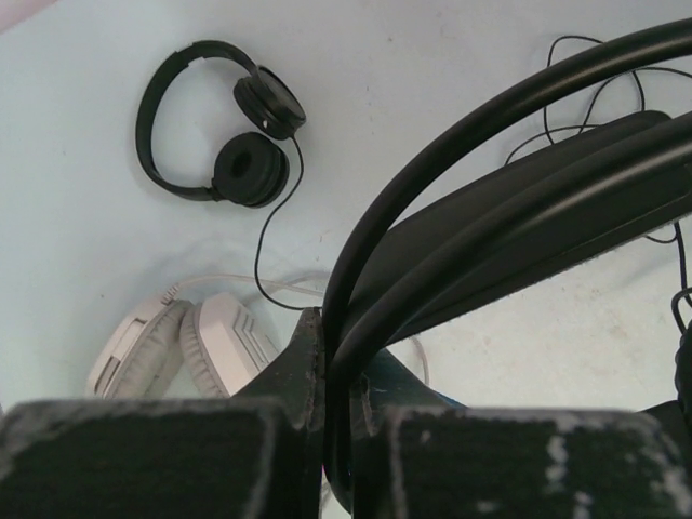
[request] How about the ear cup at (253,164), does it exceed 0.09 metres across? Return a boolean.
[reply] false
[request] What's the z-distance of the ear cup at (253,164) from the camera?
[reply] around 16.5 inches
